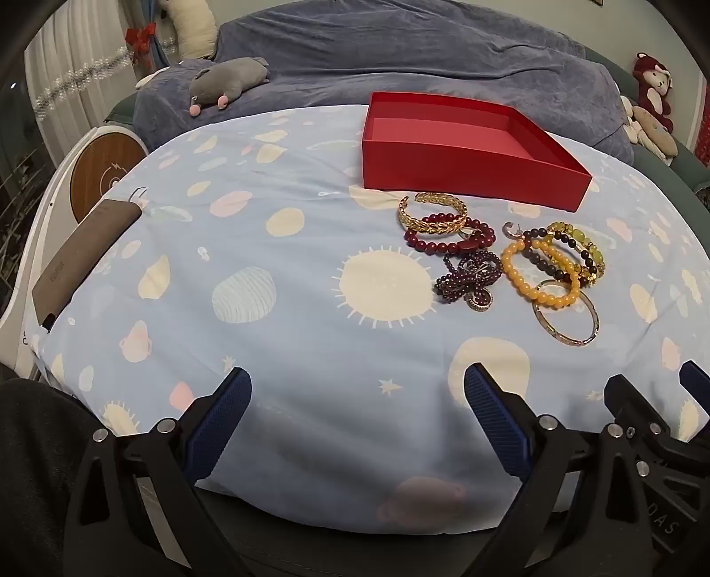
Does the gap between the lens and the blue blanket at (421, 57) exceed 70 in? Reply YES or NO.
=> NO.
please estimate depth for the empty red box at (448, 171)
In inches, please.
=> 9 in.
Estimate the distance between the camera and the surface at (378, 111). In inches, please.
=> 15 in.
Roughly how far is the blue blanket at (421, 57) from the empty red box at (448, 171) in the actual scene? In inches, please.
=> 46 in.
